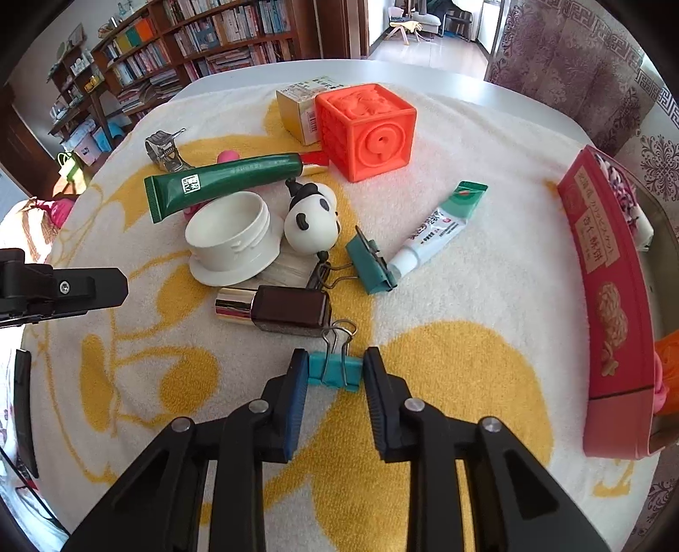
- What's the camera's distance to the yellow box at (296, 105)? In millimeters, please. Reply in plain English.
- Maybe 160 mm.
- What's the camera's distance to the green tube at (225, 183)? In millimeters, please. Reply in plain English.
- Maybe 140 mm.
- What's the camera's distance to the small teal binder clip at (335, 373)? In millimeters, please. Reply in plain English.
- Maybe 117 mm.
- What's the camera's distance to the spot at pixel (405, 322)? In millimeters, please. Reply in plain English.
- Maybe 132 mm.
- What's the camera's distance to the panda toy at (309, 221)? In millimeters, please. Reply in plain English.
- Maybe 127 mm.
